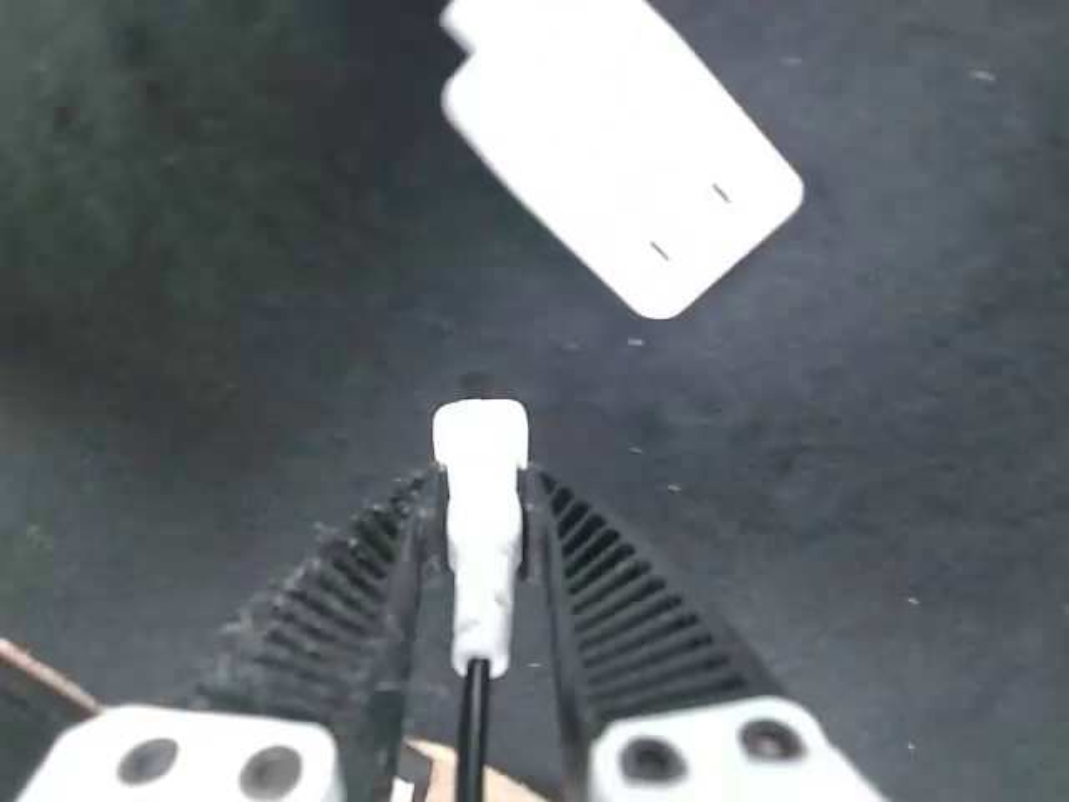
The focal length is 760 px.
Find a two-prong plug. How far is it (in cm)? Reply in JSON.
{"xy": [481, 438], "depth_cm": 12.8}
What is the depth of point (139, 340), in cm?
14.6
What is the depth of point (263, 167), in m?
0.13
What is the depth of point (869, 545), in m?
0.16
